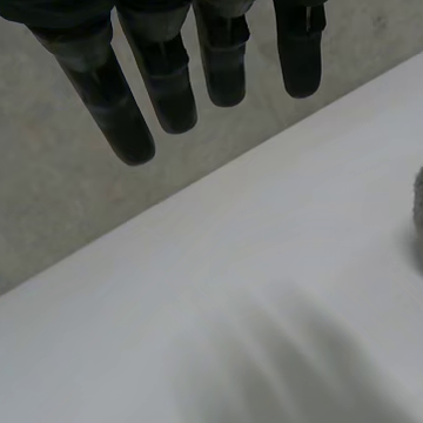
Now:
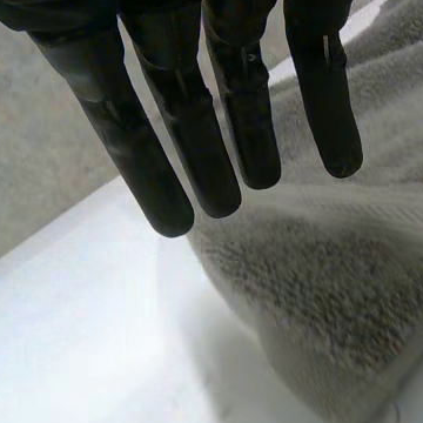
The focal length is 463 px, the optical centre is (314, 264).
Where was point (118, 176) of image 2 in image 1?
[146, 211]
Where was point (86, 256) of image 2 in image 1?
[133, 316]
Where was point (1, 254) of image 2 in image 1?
[20, 282]
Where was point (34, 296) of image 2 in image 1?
[79, 356]
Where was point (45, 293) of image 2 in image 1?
[92, 355]
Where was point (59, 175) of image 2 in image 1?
[88, 206]
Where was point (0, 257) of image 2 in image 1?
[19, 285]
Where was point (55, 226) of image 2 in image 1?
[82, 260]
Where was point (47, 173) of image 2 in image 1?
[76, 203]
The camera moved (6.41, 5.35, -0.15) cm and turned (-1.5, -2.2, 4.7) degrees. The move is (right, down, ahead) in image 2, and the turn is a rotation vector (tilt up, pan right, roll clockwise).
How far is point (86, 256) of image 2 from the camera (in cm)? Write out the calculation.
Match in image 1: (133, 316)
Lens distortion: small
Corrected for the turn = (133, 316) rotated by (1.5, 2.2, -4.7) degrees = (158, 317)
Disparity in x = 158 - 86 = 72 px
Pixels from centre = 158 - 314 = -156 px
Depth = (focal length · move right - pixels from centre · move ahead) / disparity = (463 · 6.41 - (-156) · (-0.15)) / 72 = (2967.83 - 23.4) / 72 = 2944.43 / 72 = 40.9 cm
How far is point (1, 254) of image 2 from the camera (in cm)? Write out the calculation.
Match in image 1: (20, 282)
Lens distortion: small
Corrected for the turn = (20, 282) rotated by (1.5, 2.2, -4.7) degrees = (47, 292)
Disparity in x = 47 - 1 = 46 px
Pixels from centre = 47 - 314 = -267 px
Depth = (focal length · move right - pixels from centre · move ahead) / disparity = (463 · 6.41 - (-267) · (-0.15)) / 46 = (2967.83 - 40.05) / 46 = 2927.78 / 46 = 63.6 cm
